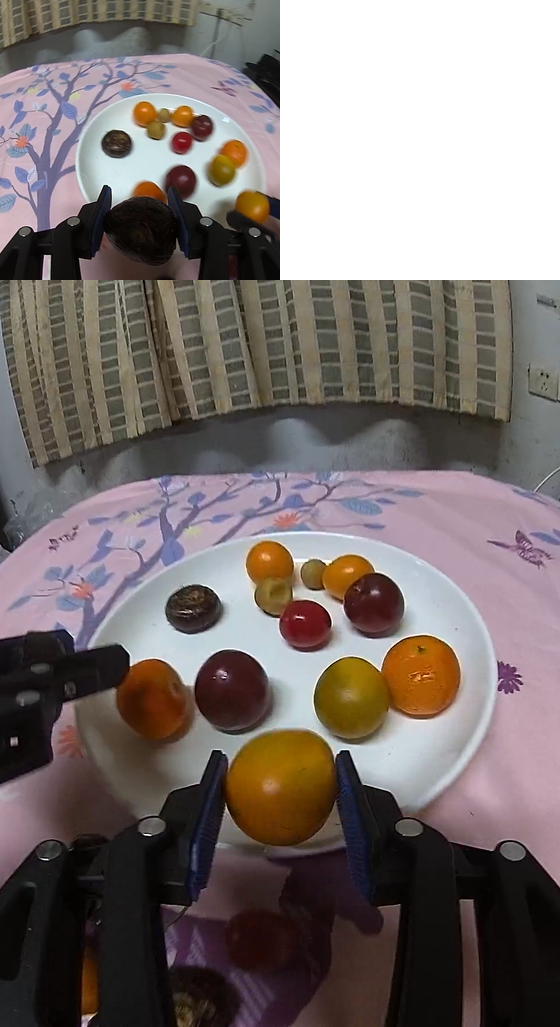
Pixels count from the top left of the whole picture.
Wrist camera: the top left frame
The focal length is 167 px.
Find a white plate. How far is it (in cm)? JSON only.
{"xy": [149, 155], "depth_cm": 23.4}
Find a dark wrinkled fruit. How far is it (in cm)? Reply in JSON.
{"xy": [141, 233], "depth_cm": 8.1}
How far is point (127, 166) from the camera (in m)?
0.219
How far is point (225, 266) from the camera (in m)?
0.045
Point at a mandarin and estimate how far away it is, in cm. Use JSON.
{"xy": [149, 190], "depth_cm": 15.0}
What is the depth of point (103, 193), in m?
0.107
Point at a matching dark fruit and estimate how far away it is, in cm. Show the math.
Position in the image: (117, 143)
Edges: (101, 144), (132, 144)
Size in the image = 132 − 101 = 31 px
True size ≈ 4.1 cm
Depth = focal length × true size ÷ size in the image = 167 × 4.1 ÷ 31 = 22.1 cm
